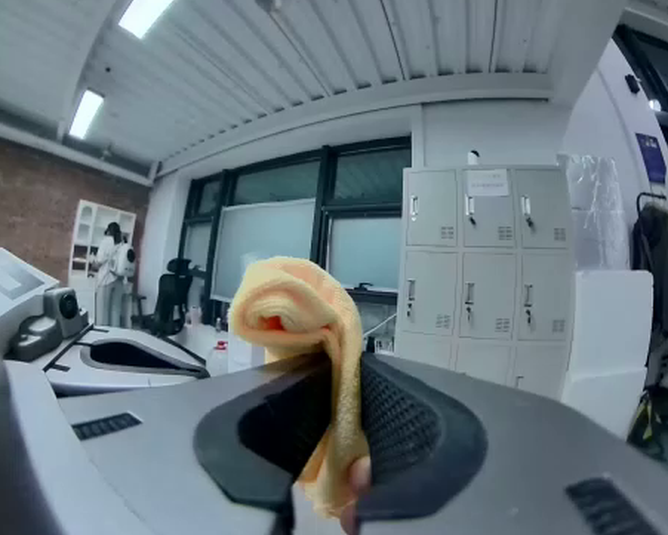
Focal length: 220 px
In the comparison between point (x=339, y=393) and point (x=443, y=319), the closer to the camera is point (x=339, y=393).
The cloth at pixel (x=308, y=332) lies at roughly 9.8cm from the camera.
The camera is separated from point (x=279, y=285) by 9.5cm.
